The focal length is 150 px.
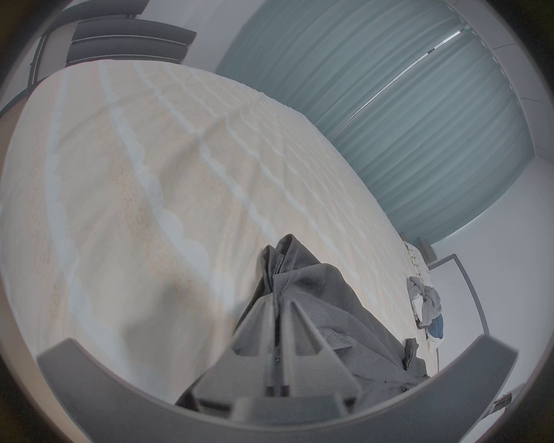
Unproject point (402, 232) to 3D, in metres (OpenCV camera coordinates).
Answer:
(1.439, 0.117, 1.392)

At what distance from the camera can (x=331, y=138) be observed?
1255 mm

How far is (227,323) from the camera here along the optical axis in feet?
0.28

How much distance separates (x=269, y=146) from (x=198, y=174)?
17.1 centimetres

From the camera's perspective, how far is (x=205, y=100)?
0.21 meters

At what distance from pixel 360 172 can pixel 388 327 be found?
55.57 inches

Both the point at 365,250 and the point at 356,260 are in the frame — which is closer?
the point at 356,260

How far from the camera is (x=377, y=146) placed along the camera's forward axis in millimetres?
1110

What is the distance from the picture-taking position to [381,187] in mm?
1277

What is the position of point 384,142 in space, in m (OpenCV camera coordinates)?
(0.977, -0.718, 1.066)

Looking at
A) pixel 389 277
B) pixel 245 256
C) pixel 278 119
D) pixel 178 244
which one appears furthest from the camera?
pixel 278 119

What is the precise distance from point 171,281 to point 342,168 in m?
0.76

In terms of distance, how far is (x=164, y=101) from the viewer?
144 mm

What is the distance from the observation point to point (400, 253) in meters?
0.70

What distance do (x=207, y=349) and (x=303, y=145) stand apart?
1.591ft

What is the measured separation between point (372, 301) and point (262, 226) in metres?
0.24

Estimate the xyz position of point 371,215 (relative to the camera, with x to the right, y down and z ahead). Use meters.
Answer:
(0.403, -0.026, 0.565)

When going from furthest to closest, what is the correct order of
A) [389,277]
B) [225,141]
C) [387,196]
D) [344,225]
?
[387,196] > [389,277] > [344,225] > [225,141]

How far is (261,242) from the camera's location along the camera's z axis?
0.455 ft

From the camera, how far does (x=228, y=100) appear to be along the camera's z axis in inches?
10.90

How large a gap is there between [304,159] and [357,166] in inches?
48.59

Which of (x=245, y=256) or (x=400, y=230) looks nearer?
(x=245, y=256)

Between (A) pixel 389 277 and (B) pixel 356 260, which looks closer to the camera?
(B) pixel 356 260
